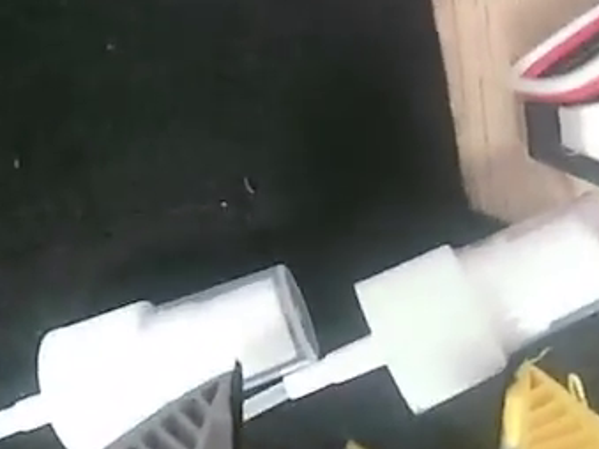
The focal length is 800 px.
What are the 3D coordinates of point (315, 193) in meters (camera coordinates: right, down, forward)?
(0.003, -0.006, 0.147)

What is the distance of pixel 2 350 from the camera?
0.536 feet

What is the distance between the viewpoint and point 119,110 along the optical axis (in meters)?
0.15

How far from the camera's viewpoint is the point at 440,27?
0.449 ft

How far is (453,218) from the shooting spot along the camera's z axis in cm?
14.6

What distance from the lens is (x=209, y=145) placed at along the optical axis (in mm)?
147

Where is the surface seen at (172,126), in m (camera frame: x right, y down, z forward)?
(-0.023, -0.018, 0.147)

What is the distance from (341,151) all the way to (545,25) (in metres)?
0.04

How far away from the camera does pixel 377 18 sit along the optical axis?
5.39 inches

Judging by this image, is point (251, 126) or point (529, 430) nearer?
point (529, 430)

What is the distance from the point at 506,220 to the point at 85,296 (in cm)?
8.2

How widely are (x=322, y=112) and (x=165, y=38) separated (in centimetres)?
3.1

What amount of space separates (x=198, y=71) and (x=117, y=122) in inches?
0.72

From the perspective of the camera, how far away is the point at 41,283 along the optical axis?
6.25 inches

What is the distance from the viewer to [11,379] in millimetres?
165

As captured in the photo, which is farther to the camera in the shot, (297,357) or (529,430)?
(297,357)

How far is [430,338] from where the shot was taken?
0.14 metres

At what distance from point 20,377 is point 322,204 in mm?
71

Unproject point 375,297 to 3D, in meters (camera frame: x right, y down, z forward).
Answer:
(0.013, 0.013, 0.137)

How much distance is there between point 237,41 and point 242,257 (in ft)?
0.13

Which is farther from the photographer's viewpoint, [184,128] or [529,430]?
[184,128]
